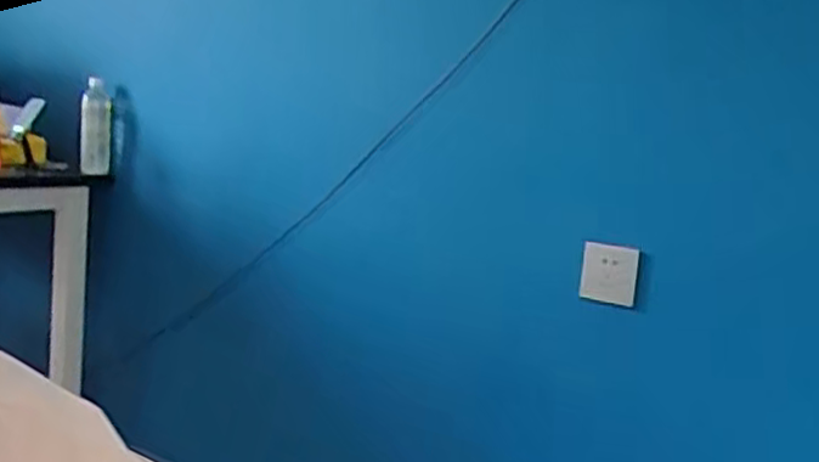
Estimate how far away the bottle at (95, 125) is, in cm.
178.5
